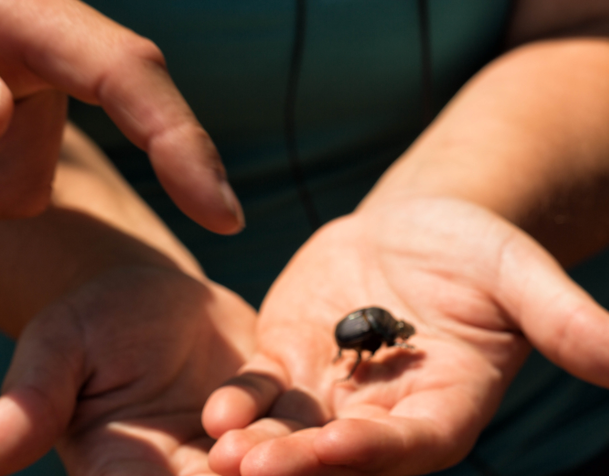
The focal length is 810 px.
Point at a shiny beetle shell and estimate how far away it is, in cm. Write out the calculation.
Location: (369, 332)
Edge pixels: (336, 339), (409, 324)
Size in the image = √((409 − 336)² + (339 − 324)²) = 75 px
Real size ≈ 2.0 cm
Distance = focal length × real size ÷ size in the image = 810 × 2.0 ÷ 75 = 21.6 cm
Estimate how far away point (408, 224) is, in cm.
23.5
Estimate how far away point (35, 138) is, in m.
0.187
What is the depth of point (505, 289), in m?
0.206
